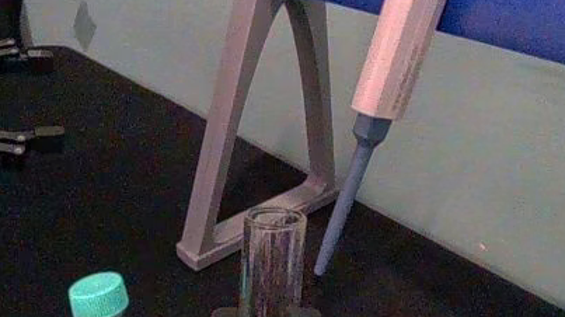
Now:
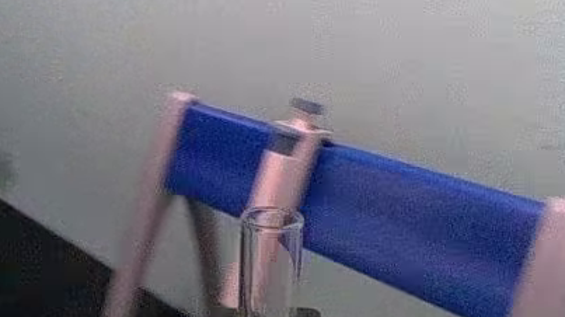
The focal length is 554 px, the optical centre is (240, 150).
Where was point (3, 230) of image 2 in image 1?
[88, 82]
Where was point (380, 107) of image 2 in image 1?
out of view
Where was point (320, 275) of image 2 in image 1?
[452, 105]
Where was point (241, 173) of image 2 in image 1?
out of view
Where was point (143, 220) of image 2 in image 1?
[243, 31]
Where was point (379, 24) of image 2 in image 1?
out of view
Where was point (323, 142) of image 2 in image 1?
out of view
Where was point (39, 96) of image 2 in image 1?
out of view
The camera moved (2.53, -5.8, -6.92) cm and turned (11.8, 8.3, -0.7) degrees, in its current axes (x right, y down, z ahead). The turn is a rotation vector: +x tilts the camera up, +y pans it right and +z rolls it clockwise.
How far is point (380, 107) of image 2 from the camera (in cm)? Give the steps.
Same point in image 1: out of view, so can't triangulate
Depth by eye ≈ 43.8 cm
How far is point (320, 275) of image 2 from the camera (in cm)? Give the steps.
Same point in image 1: (452, 105)
Lens distortion: small
With the camera's turn undone = (452, 105) rotated by (-11.8, -8.3, 0.7) degrees = (365, 221)
Parallax in y = 221 - 275 = -54 px
Pixels from centre = 221 - 150 = 71 px
Depth = (focal length · move down - pixels from centre · move ahead) / parallax = (554 · (-5.8) - 71 · (-6.92)) / (-54) = (-3213.2 - (-491.32)) / (-54) = -2721.88 / (-54) = 50.4 cm
